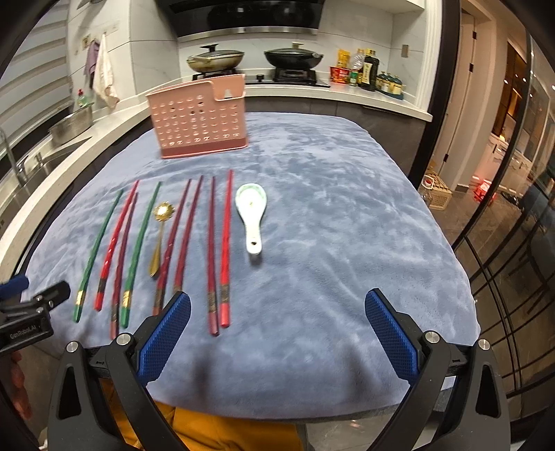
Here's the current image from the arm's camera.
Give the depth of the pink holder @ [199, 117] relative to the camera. approximately 13.0 inches
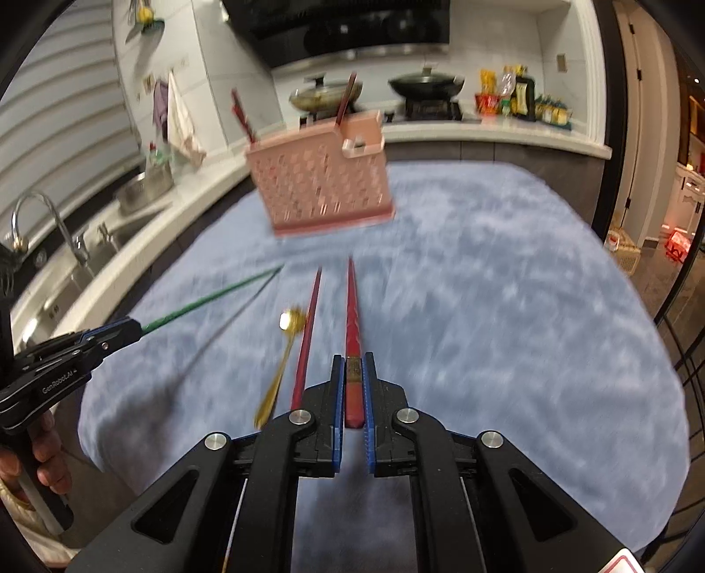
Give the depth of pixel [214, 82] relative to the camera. approximately 26.5 inches
